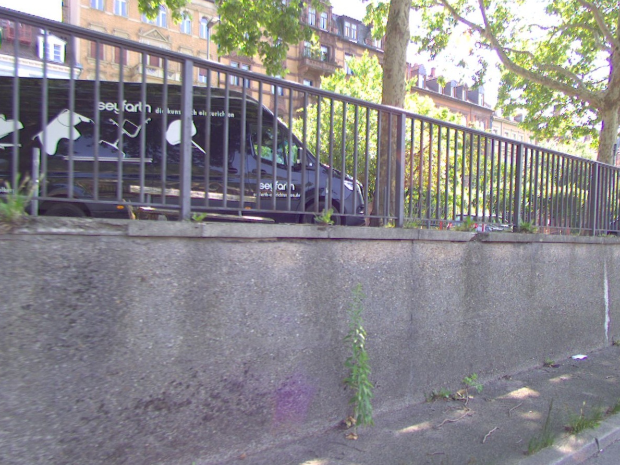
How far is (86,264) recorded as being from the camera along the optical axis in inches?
107

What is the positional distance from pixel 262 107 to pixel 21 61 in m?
1.49

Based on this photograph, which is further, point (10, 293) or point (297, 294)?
point (297, 294)

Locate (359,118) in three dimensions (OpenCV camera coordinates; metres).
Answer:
(0.39, -0.87, 4.13)

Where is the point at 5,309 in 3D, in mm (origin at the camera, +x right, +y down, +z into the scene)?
(-1445, 356, 2484)

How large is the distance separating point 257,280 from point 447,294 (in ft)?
6.71

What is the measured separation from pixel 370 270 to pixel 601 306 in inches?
169

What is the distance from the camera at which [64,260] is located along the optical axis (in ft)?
8.72

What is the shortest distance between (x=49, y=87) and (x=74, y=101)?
14 centimetres

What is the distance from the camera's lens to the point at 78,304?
271 cm

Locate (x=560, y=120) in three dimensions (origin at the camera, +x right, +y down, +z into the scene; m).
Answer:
(13.21, -5.67, 27.18)

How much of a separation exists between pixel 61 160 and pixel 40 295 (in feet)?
21.9

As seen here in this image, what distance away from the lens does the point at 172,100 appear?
303 cm

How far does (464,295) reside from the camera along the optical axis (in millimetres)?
4833

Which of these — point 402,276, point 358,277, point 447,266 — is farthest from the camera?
point 447,266

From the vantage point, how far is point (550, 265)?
5.87 m

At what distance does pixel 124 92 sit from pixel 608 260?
643 centimetres

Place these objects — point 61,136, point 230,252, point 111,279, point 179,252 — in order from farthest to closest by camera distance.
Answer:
point 61,136, point 230,252, point 179,252, point 111,279

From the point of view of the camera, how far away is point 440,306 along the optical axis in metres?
4.58

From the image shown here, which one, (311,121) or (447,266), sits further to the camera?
(447,266)

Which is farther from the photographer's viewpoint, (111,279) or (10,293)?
(111,279)

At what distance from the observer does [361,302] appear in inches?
156

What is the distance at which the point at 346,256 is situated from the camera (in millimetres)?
3893
